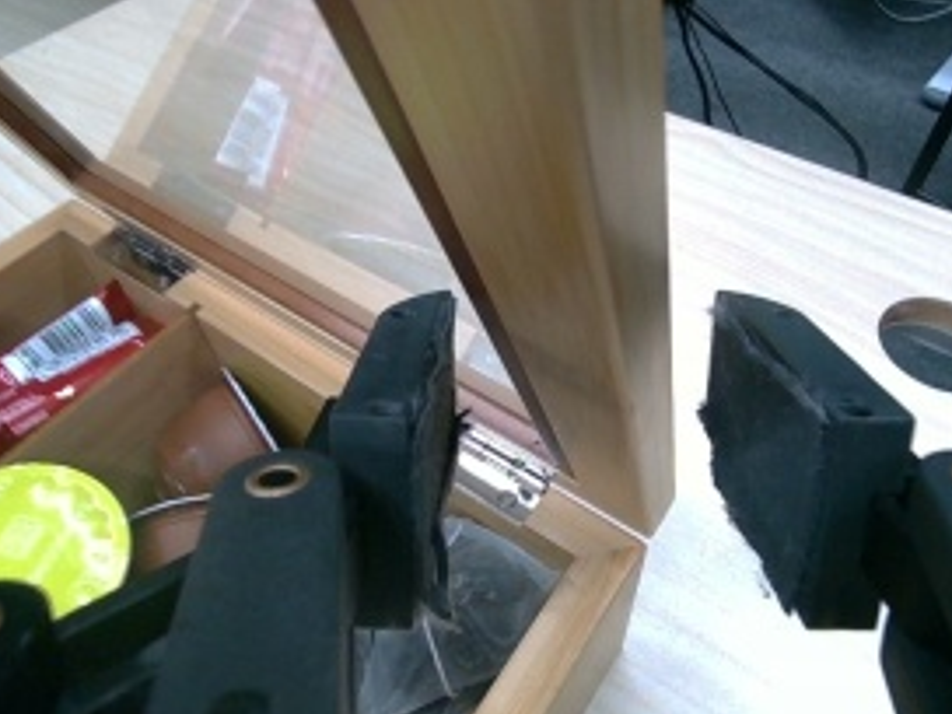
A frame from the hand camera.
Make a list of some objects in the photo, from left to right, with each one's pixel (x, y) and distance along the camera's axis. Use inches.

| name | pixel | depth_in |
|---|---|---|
| brown coffee capsule | [169, 530] | 7.9 |
| brown coffee capsule | [215, 432] | 8.7 |

